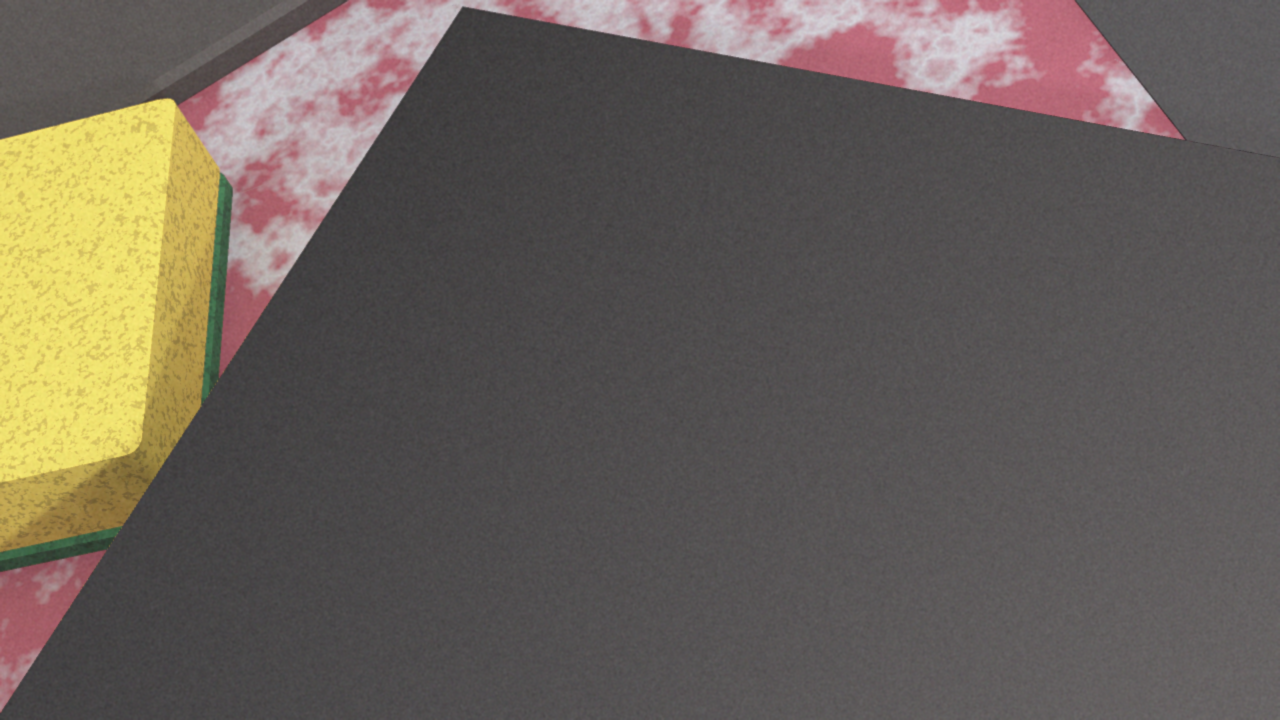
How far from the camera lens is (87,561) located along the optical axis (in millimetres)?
434

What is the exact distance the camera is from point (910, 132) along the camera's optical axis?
37.6 centimetres

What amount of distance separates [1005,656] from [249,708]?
122 mm

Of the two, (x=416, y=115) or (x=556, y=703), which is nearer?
(x=556, y=703)

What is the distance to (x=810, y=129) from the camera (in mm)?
383

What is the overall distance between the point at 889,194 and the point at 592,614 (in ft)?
0.299

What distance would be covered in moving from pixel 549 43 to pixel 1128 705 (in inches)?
7.05

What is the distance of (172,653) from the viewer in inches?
14.04

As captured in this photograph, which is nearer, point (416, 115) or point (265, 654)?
point (265, 654)

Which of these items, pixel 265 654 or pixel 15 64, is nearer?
pixel 265 654

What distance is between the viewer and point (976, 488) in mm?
331

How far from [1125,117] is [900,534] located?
0.132 metres

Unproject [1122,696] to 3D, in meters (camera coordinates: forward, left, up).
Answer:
(0.305, -0.069, -0.048)

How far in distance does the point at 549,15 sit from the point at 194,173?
8.9 centimetres

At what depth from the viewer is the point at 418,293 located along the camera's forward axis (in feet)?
1.270

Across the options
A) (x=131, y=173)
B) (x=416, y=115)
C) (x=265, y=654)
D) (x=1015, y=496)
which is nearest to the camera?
(x=1015, y=496)

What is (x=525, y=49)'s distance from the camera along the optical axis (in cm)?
41.5

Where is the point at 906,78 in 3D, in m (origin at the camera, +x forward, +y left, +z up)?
(0.446, -0.056, 0.059)

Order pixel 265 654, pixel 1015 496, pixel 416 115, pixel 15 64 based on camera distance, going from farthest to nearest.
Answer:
pixel 15 64 > pixel 416 115 > pixel 265 654 > pixel 1015 496

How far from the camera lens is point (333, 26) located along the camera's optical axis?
506mm

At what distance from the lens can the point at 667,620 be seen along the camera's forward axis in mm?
333

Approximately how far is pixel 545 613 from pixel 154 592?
72 millimetres

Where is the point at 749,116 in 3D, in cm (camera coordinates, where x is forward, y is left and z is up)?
(38.9, -2.0, 4.4)
